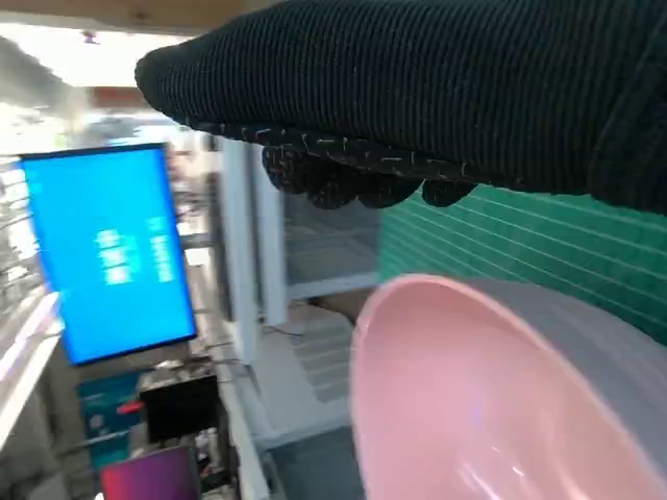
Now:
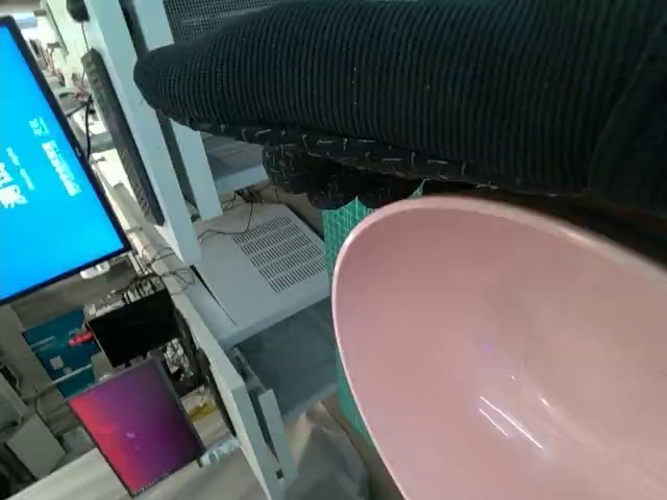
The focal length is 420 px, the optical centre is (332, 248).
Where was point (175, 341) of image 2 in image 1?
[212, 430]
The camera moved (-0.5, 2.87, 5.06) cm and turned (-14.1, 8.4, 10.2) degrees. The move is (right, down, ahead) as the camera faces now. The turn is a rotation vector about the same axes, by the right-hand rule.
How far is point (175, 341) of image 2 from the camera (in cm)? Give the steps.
In image 1: (212, 430)
Lens distortion: small
Corrected for the turn = (212, 430) rotated by (14.1, -8.4, -10.2) degrees = (179, 345)
Parallax in x = 179 - 175 = 4 px, too small to triangulate
Estimated depth ≈ 119.6 cm
